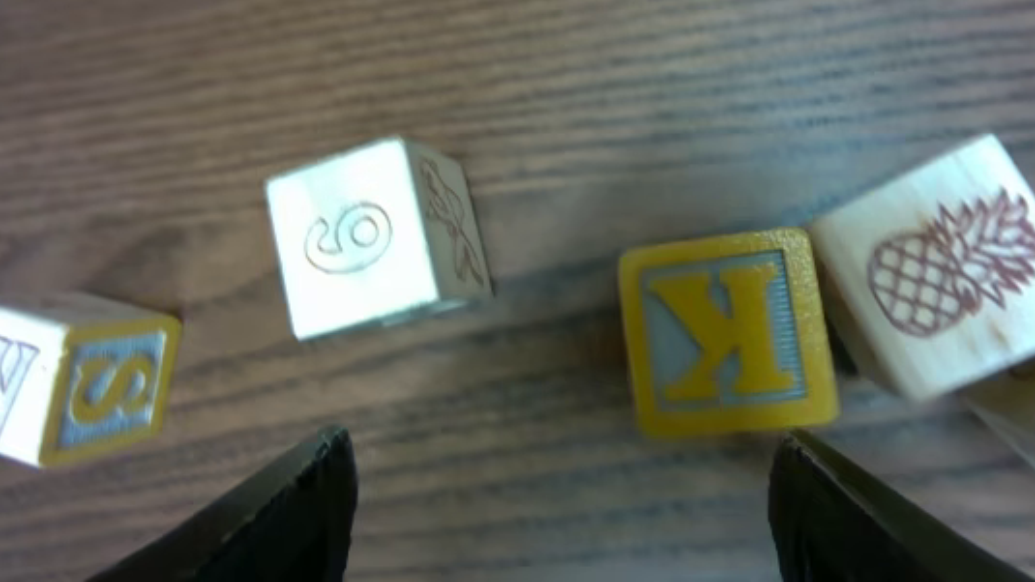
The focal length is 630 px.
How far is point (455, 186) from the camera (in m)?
0.130
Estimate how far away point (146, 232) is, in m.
0.159
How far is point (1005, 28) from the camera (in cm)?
11.8
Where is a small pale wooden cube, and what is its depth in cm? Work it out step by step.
Location: (958, 289)
Endpoints: (899, 176), (996, 370)
Size in the image = sqrt((996 - 899)^2 + (370 - 176)^2) = 217 px
True size ≈ 3.1 cm
Distance from the camera = focal length * true size / size in the image = 630 * 3.1 / 217 = 9.0 cm
